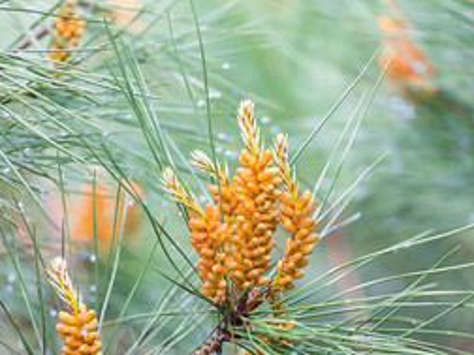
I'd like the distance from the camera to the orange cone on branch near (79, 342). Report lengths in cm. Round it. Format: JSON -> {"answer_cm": 51}
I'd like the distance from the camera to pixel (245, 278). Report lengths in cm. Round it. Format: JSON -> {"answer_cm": 51}
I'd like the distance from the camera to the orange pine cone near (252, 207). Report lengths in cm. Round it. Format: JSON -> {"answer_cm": 49}
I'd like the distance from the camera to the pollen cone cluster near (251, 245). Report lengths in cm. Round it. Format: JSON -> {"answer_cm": 50}
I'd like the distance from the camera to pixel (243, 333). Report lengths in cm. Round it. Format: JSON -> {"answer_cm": 51}
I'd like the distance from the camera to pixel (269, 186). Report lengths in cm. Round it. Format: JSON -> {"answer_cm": 49}
